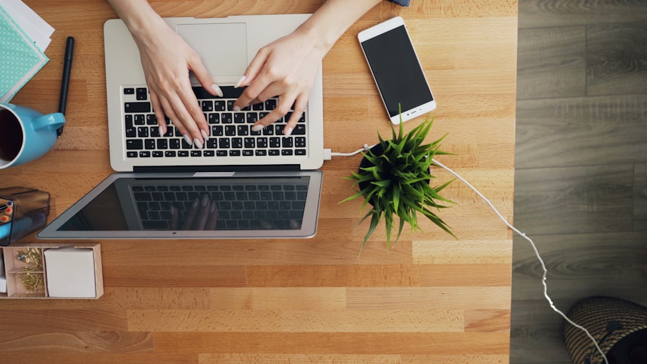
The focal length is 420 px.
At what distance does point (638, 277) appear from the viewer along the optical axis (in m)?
1.37

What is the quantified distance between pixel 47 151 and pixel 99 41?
0.26 meters

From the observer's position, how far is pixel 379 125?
0.88 metres

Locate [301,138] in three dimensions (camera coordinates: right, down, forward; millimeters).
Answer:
(-44, -88, 848)

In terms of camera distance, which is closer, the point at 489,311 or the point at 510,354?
the point at 489,311

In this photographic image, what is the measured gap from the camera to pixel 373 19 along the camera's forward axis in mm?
855

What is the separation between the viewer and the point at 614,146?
4.38 feet

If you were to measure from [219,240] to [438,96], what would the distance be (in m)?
0.56

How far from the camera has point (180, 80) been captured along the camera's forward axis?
31.6 inches

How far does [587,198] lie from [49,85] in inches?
60.5

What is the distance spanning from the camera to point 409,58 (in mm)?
847

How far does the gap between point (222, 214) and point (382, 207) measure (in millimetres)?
287

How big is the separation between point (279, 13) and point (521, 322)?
1.24 metres

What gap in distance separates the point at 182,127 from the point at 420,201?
0.48 meters

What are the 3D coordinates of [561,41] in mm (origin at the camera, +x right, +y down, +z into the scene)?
(742, -438, 1305)

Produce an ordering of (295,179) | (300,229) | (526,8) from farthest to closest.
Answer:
1. (526,8)
2. (295,179)
3. (300,229)

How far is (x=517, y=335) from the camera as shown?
140 cm

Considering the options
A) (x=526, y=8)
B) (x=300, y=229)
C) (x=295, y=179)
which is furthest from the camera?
(x=526, y=8)

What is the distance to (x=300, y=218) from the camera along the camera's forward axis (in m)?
0.69

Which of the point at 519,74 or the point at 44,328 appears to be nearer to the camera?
the point at 44,328

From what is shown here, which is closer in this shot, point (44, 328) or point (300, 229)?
point (300, 229)

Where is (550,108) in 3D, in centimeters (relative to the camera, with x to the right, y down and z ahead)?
(72, -23, 133)

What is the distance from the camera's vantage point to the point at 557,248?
1375 millimetres
